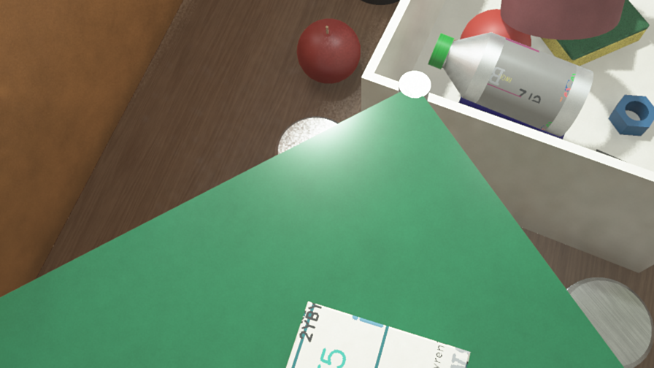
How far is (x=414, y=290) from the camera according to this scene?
0.920 feet

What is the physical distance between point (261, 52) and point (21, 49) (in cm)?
27.4

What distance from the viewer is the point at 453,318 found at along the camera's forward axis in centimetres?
27.4

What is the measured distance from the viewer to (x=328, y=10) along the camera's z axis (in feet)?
2.378

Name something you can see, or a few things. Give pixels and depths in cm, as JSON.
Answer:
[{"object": "bottle", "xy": [514, 79], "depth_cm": 49.4}, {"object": "nut", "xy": [638, 108], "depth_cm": 63.5}]

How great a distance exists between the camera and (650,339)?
0.518m

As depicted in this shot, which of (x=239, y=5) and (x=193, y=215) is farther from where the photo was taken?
(x=239, y=5)

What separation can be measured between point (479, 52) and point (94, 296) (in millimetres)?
366

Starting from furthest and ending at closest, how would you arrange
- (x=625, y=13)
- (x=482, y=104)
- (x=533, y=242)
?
(x=625, y=13) > (x=533, y=242) > (x=482, y=104)

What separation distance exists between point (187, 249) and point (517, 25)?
0.377m

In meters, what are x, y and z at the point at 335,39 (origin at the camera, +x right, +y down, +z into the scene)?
(0.009, -0.156, 0.627)

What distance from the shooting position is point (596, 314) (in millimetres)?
529

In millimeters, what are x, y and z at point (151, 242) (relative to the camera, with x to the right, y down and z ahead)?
(-90, 30, 297)

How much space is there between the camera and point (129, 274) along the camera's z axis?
0.291 meters

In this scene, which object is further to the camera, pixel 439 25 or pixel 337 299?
pixel 439 25

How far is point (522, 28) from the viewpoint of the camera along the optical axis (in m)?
0.521

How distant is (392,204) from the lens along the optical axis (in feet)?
0.980

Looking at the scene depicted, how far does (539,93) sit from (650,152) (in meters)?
0.217
